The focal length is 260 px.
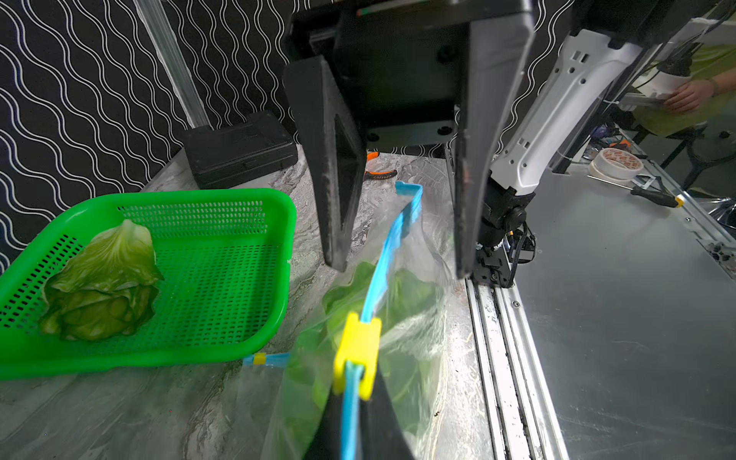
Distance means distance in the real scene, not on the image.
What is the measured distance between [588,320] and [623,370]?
7.0cm

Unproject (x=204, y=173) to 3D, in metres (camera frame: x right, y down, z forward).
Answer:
(-0.334, -0.088, 0.543)

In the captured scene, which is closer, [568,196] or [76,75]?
[76,75]

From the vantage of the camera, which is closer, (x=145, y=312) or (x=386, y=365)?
(x=386, y=365)

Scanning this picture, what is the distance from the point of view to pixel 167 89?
26.22 inches

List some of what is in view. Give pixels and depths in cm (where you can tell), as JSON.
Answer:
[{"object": "yellow slider", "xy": [356, 355], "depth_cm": 8.0}, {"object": "green mesh basket", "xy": [200, 194]}]

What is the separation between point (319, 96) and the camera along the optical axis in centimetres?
10.4

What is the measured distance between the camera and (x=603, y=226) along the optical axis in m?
0.563

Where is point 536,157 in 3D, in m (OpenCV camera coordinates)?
(0.237, -0.077, 0.350)

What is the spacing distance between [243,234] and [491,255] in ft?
1.547

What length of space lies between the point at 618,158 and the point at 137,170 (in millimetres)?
1177

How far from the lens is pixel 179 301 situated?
0.420 metres

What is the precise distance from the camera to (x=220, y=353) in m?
0.311

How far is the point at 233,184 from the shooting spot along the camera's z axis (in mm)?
595

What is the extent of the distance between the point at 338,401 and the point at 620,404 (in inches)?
19.69

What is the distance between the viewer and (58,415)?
0.324 metres

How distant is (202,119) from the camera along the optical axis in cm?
76.3

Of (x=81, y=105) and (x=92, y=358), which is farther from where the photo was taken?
(x=81, y=105)
